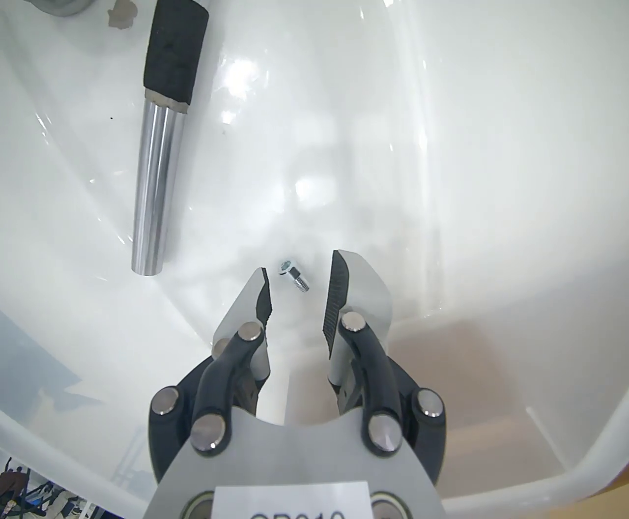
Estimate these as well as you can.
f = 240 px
Prompt: From the camera, how far is the small silver bolt at pixel (292, 273)? Use a full sentence.
Response: The range from the camera to the small silver bolt at pixel (292, 273) is 147 millimetres.

Prompt: Need the farther of point (423, 173) and the black sleeve at pixel (174, 54) from the camera. Use a full sentence.
Response: In terms of distance to the camera, between point (423, 173) and the black sleeve at pixel (174, 54) the larger belongs to point (423, 173).

Prompt: Report the point-to-point distance between point (374, 273) and the small silver bolt at pixel (292, 273). Use a full sentence.
Response: distance from point (374, 273) to the small silver bolt at pixel (292, 273) is roughly 59 millimetres

Prompt: Need depth of point (189, 233) from the camera. Use a full sentence.
Response: In camera coordinates, point (189, 233) has a depth of 138 millimetres.

Prompt: Please compute the straight-line distance between the black sleeve at pixel (174, 54) and point (189, 233). Use a full sentence.
Response: Point (189, 233) lies at a distance from the black sleeve at pixel (174, 54) of about 86 millimetres.

Prompt: What's the z-distance of point (192, 194) from the camera? Use a full sentence.
Response: Point (192, 194) lies at roughly 128 millimetres from the camera.

Prompt: At what distance from the camera does point (358, 102) appear? Use a full sentence.
Response: The distance from the camera to point (358, 102) is 103 millimetres.

Prompt: How far is point (374, 275) from where the picture was taken? Use a full sentence.
Response: From the lens, point (374, 275) is about 103 millimetres away.

